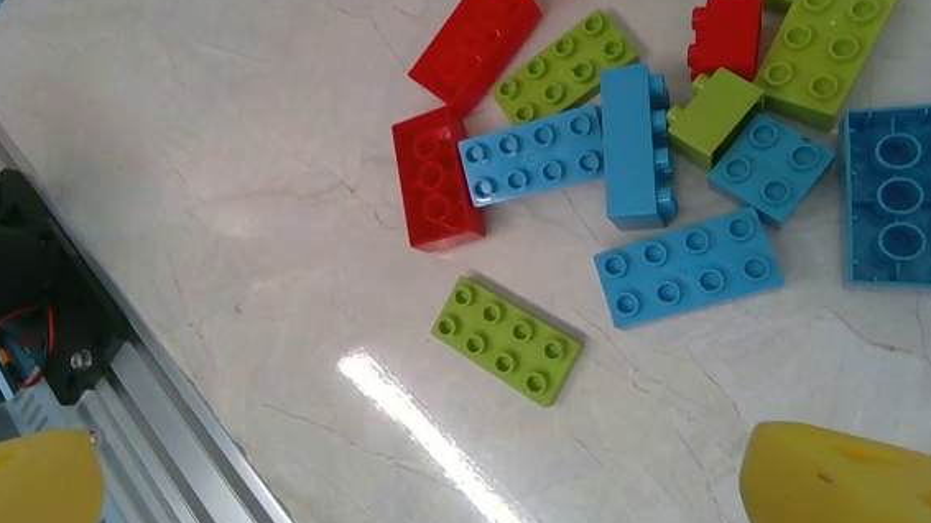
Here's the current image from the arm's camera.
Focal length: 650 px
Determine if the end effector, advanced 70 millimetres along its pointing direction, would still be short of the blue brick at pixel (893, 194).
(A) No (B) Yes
B
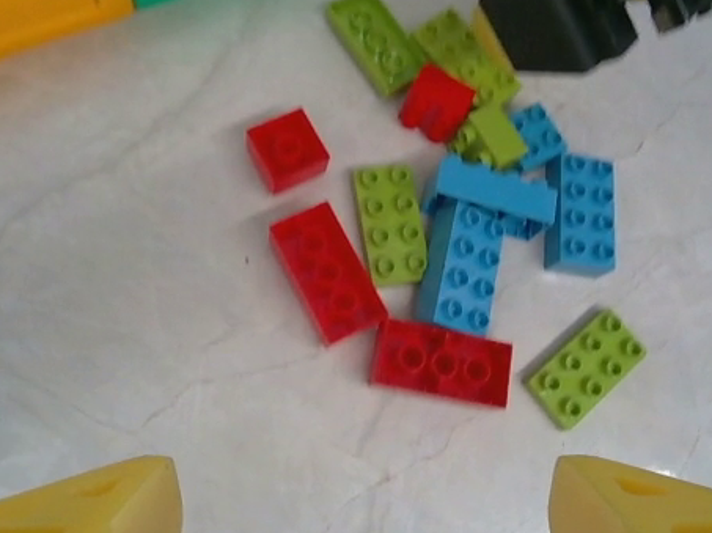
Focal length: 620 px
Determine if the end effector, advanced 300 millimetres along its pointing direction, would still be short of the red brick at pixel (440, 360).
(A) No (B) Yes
A
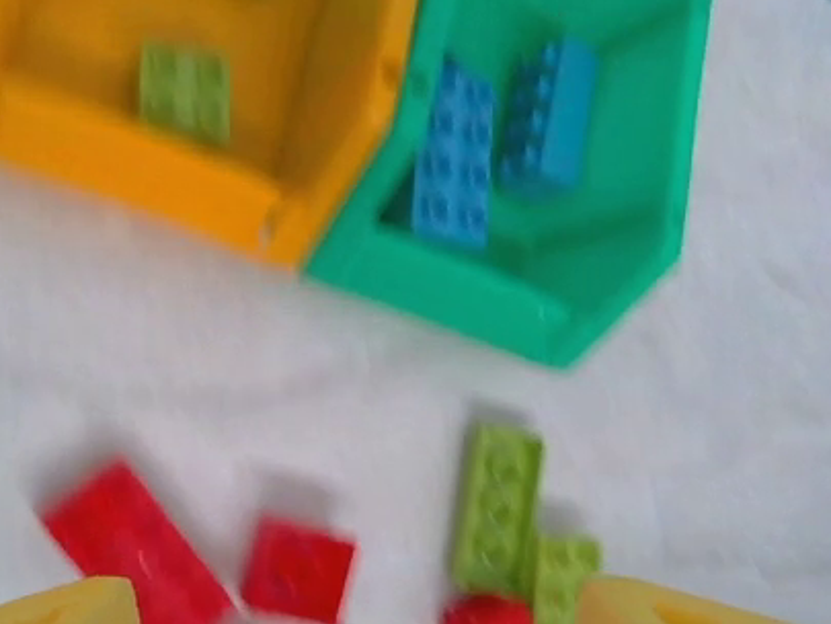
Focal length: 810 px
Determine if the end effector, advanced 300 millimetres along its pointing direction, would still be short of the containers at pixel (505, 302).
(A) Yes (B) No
B
